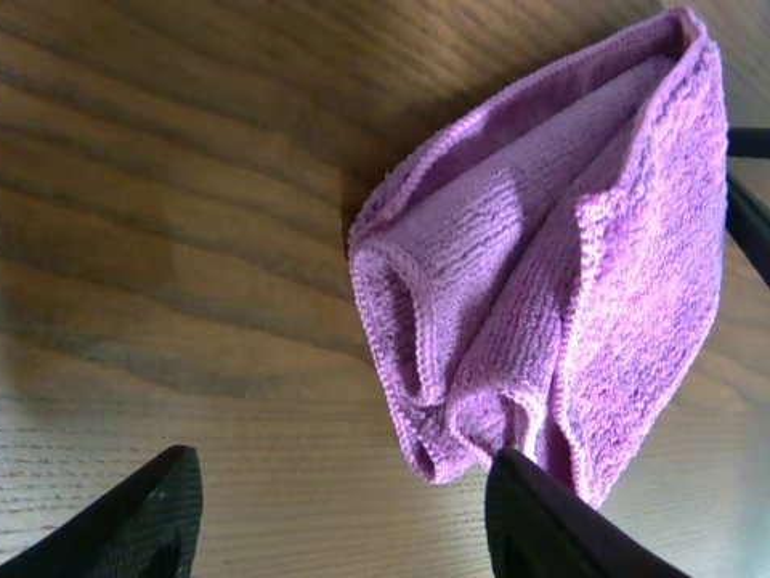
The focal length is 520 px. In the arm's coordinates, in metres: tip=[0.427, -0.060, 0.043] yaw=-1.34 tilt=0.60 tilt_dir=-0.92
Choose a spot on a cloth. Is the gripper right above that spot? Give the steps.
Cloth: pixel (536, 233)
Where the gripper would land: (228, 375)
Gap right in the picture ≈ 0.075 m
Gap up in the picture ≈ 0.038 m
Picture right, in the arm's axes = (cos(yaw), sin(yaw)) = (cos(-1.34), sin(-1.34)) = (0.229, -0.973)
Picture up, in the arm's axes = (-sin(yaw), cos(yaw)) = (0.973, 0.229)
Move = gap right × picture right + gap up × picture up = 0.075 × (0.229, -0.973) + 0.038 × (0.973, 0.229) = (0.054, -0.064) m
Goal = tip + move = (0.427, -0.060) + (0.054, -0.064) = (0.481, -0.124) m
Length of the move = √(0.054² + (-0.064)²) = 0.084 m
Lined up (within 0.02 m)? 0.084 ≥ 0.02, so no
